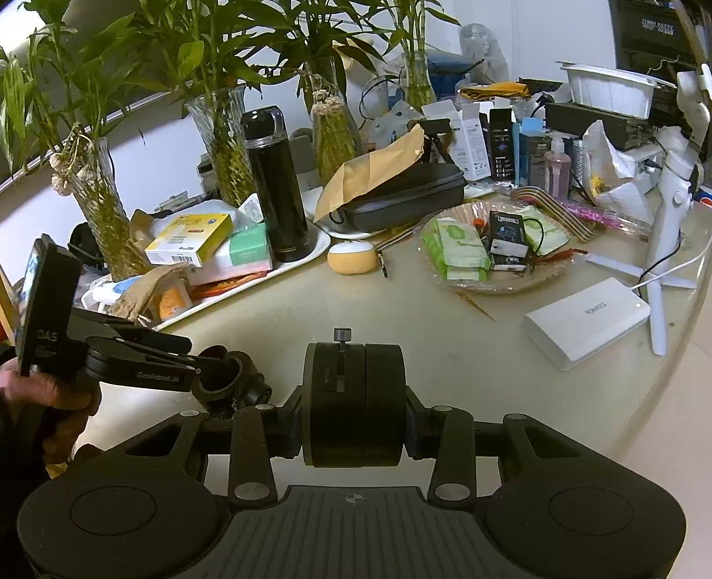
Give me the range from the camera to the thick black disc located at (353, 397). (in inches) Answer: ~4.0 inches
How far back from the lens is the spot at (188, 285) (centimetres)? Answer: ~47.4 centimetres
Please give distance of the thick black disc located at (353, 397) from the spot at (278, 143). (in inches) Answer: ~16.7 inches
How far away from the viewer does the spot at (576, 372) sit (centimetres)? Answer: ~27.7 centimetres
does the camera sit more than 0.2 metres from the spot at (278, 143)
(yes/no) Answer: yes
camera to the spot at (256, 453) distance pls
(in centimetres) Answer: ~6.8 centimetres
